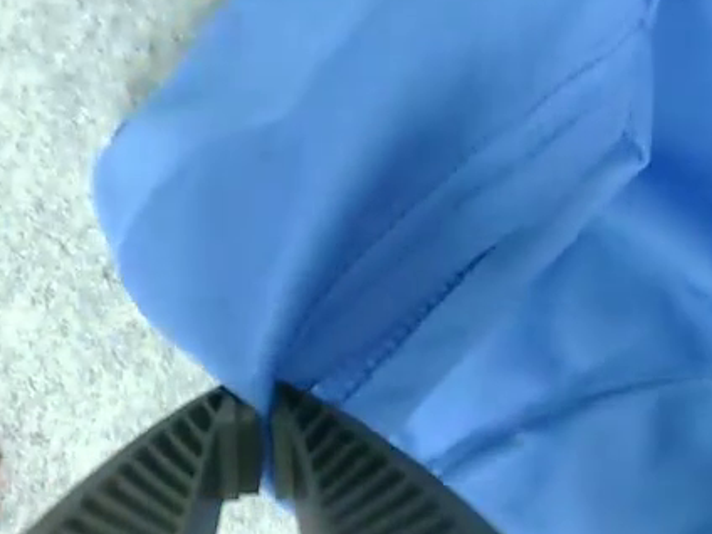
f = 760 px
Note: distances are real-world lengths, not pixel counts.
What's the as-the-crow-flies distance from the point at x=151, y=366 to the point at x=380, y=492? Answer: ~18.0 cm
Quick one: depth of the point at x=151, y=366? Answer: ~26.6 cm
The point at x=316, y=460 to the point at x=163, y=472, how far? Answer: ~2.2 cm
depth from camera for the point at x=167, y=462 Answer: ~10.6 cm
